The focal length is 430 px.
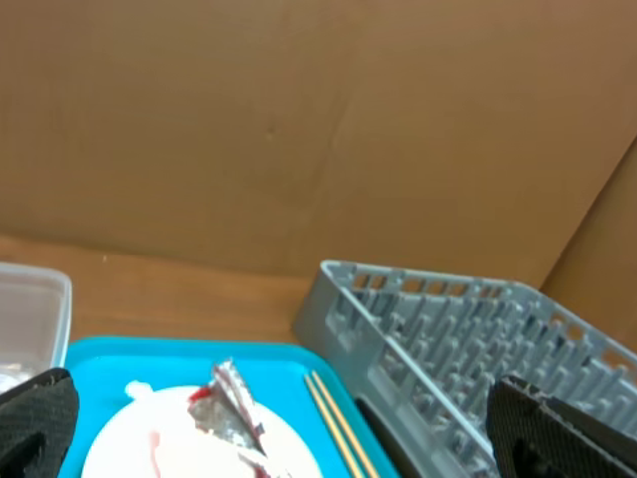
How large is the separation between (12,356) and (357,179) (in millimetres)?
528

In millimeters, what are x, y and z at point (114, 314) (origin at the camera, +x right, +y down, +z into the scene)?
(-236, 87, 481)

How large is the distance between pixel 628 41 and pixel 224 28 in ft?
2.359

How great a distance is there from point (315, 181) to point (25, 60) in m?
0.411

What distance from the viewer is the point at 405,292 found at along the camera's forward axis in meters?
0.693

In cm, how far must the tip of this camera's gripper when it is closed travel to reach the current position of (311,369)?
43.9

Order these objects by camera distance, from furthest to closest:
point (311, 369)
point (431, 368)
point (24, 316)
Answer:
point (431, 368) → point (311, 369) → point (24, 316)

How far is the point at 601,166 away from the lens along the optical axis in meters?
0.931

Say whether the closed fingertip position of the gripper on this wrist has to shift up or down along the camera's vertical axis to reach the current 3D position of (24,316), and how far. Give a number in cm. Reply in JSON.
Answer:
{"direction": "down", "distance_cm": 3.0}

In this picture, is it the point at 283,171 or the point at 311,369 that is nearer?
the point at 311,369

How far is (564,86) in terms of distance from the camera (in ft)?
2.600

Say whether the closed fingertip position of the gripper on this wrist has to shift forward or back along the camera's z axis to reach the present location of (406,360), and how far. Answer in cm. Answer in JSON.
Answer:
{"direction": "forward", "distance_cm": 34.1}

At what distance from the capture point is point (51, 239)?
566mm

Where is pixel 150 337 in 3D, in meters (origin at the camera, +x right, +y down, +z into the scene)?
(-0.188, 0.111, 0.469)

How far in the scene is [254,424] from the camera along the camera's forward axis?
335 millimetres

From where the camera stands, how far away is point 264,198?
0.663 meters

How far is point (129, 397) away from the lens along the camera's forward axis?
38.1 centimetres

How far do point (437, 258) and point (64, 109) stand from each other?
2.248 feet

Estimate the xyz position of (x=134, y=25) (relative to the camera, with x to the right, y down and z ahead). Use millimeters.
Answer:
(-218, -253, 494)

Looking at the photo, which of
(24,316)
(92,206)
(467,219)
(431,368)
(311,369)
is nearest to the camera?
(24,316)

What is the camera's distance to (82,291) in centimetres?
49.5

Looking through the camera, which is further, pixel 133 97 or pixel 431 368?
pixel 431 368

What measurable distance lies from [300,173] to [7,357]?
17.64 inches

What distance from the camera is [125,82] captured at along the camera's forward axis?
517 mm

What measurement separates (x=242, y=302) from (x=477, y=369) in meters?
0.363

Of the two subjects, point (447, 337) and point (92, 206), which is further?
point (447, 337)

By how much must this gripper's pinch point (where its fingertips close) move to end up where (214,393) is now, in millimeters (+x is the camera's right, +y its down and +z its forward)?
(-80, 97, 263)
